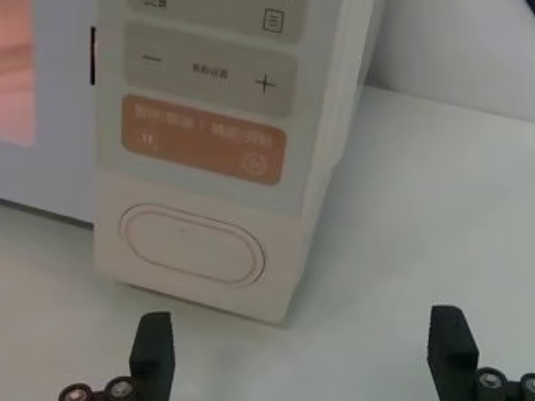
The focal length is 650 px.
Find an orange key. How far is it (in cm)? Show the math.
Position in the image: (205, 148)
Endpoints: (123, 121), (284, 159)
Size in pixels = √((284 − 123)² + (159 − 121)²) = 165 px
True size ≈ 5.9 cm
Depth = focal length × true size / size in pixels = 650 × 5.9 / 165 = 23.2 cm
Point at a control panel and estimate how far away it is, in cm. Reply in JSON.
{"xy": [221, 12], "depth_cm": 20.1}
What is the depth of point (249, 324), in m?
0.270
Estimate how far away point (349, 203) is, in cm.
36.6
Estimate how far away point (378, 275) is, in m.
0.311
